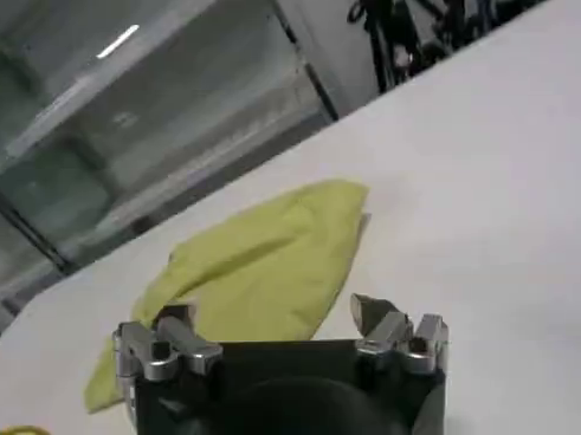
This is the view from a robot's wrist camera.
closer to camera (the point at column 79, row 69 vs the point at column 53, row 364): the point at column 53, row 364
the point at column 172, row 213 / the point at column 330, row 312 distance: 141.0 cm
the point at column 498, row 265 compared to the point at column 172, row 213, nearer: the point at column 498, row 265
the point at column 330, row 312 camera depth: 30.3 cm
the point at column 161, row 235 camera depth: 67.1 cm
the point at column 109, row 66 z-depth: 100.4 cm
